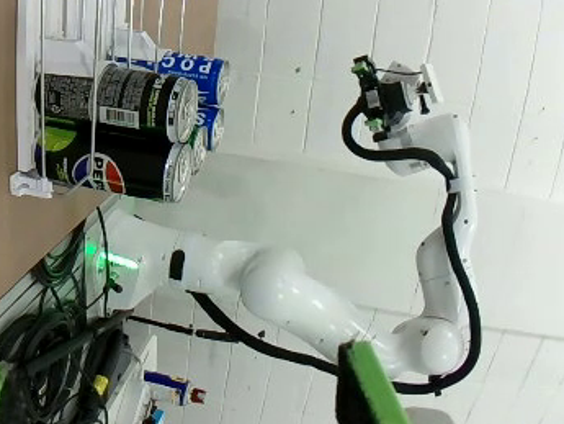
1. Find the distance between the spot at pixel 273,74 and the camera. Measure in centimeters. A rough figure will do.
I'd estimate 207 centimeters.
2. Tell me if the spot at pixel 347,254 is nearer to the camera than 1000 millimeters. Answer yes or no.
No.
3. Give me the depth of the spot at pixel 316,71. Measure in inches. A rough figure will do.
81 inches from the camera.
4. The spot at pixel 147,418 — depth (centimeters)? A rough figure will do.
The camera is 136 centimeters from the spot at pixel 147,418.
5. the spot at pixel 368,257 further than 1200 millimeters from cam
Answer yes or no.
Yes.
